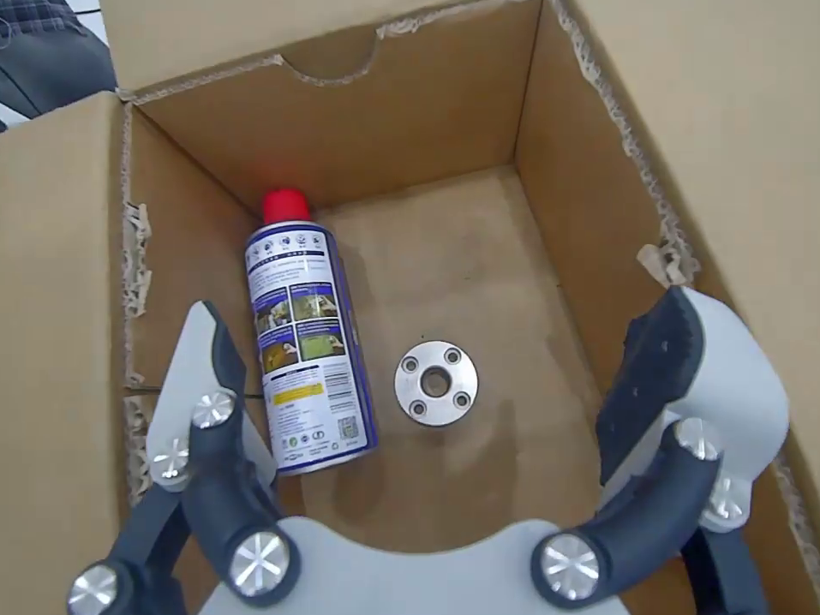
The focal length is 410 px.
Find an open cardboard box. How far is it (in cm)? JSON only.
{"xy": [429, 59], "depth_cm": 21.6}
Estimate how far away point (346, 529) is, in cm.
27.2
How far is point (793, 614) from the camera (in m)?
0.126
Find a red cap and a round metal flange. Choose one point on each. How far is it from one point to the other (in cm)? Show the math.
Red cap: pixel (286, 206), depth ≈ 29.2 cm
Round metal flange: pixel (436, 383), depth ≈ 28.6 cm
Gap across the image ≈ 16.3 cm
Depth gap = 29.2 - 28.6 = 0.6 cm
Straight-line distance = sqrt(gap across the image^2 + depth gap^2) = sqrt(16.3^2 + 0.6^2) = 16.3 cm
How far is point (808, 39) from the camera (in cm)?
16.2
